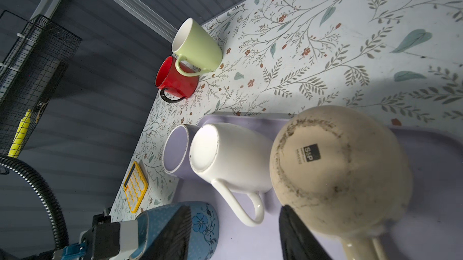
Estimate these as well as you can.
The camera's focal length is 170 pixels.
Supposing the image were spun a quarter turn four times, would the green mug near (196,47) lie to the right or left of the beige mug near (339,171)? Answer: left
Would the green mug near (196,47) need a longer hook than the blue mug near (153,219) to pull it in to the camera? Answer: yes
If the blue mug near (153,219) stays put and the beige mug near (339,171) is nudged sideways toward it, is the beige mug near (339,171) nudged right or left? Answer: left
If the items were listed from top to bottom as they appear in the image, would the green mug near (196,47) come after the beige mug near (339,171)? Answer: no
